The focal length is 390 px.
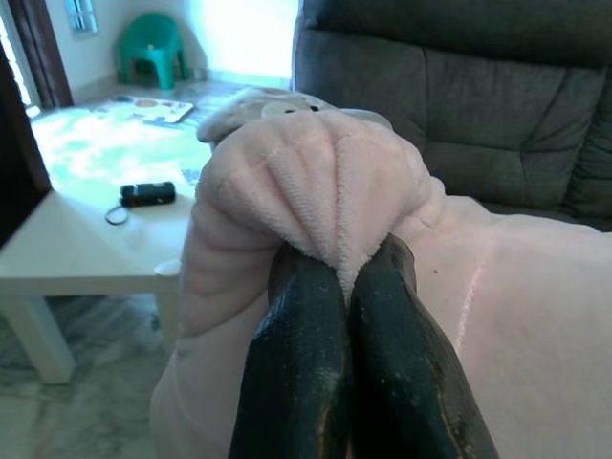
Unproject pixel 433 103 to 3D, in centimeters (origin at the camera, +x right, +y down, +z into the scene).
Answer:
(26.8, -26.4, 84.0)

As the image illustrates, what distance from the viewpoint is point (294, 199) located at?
0.254 feet

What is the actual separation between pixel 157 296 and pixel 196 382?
69.7 cm

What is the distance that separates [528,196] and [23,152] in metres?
1.141

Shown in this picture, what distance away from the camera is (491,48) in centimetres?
82.6

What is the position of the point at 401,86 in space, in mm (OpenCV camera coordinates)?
(195, -299, 831)

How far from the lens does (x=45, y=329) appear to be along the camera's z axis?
2.624 ft

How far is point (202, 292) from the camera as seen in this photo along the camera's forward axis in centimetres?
11.4

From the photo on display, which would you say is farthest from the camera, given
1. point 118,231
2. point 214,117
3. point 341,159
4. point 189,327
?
point 118,231

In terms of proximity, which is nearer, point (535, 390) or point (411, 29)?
point (535, 390)

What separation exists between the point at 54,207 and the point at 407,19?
0.876 m

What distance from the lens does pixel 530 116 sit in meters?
0.852

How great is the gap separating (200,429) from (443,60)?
891 mm

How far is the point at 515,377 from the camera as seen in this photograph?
0.096 meters

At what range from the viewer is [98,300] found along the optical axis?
3.594ft

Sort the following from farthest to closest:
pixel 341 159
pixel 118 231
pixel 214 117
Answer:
1. pixel 118 231
2. pixel 214 117
3. pixel 341 159

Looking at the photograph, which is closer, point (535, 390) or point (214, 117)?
point (535, 390)

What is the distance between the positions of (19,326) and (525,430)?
94.9 cm

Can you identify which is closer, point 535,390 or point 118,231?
point 535,390

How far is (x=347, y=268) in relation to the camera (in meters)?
0.071

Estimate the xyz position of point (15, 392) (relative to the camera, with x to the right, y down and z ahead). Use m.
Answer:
(-0.662, 0.377, 0.863)

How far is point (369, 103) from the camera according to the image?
32.70 inches

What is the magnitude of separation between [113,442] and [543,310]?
0.949m
